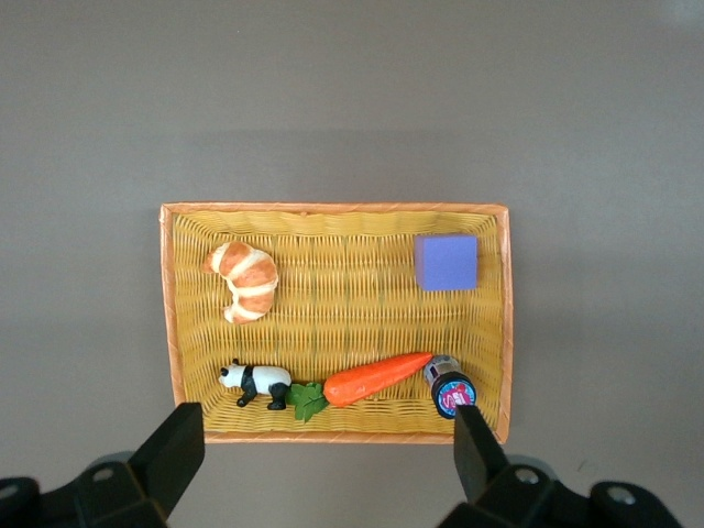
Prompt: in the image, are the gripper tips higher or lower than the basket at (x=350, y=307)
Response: In the image, the gripper tips appear lower than the basket at (x=350, y=307).

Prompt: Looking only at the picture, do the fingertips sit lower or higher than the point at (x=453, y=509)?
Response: In the picture, the fingertips appear higher than the point at (x=453, y=509).

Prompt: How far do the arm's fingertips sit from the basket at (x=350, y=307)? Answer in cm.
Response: 38.4 cm from the fingertips.

